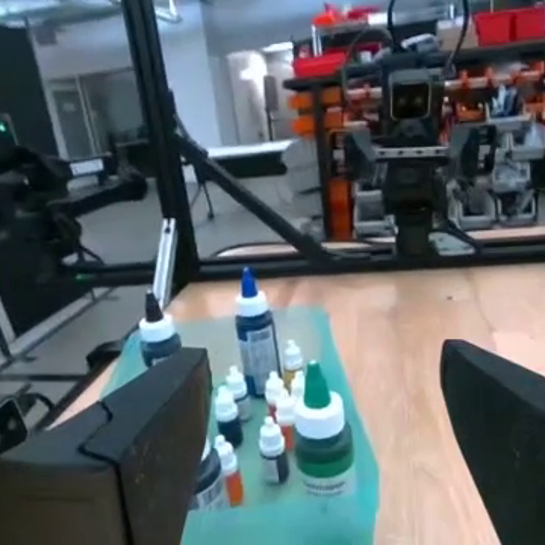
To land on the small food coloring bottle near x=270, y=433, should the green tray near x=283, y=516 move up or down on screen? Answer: Up
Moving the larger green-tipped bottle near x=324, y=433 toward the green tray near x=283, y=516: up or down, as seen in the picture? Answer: Down
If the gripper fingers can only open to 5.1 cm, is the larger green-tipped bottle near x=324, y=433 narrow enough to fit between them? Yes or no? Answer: Yes
